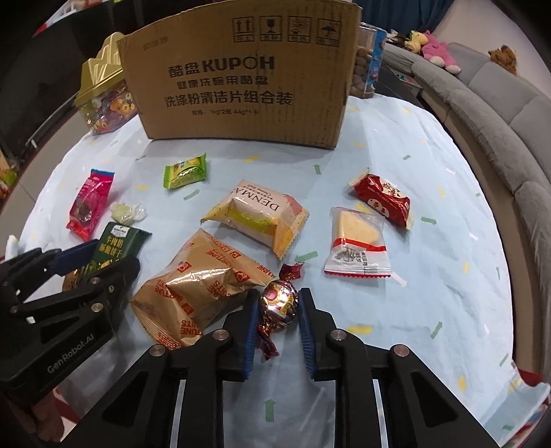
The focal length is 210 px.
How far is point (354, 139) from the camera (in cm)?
21.2
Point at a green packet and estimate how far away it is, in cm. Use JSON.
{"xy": [117, 248], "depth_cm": 13.1}
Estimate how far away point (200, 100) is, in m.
0.166
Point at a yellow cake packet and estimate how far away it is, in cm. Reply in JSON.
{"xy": [258, 215], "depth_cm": 12.6}
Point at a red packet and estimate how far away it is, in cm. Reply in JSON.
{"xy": [382, 200], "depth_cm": 15.1}
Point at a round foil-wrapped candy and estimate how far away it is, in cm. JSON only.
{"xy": [280, 298], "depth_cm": 10.8}
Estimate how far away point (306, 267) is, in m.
0.137
